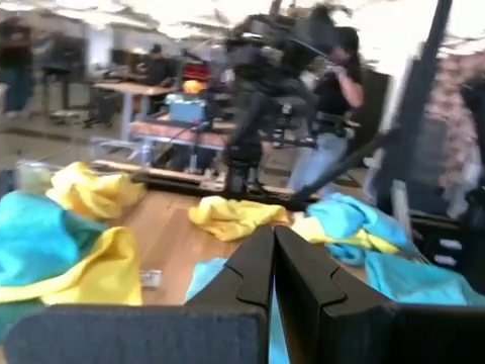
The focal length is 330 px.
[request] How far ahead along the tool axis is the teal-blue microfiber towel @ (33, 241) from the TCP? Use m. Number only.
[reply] 0.200
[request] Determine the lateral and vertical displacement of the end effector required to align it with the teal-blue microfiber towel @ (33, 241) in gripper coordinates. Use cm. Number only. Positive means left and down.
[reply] (23.1, 11.5)
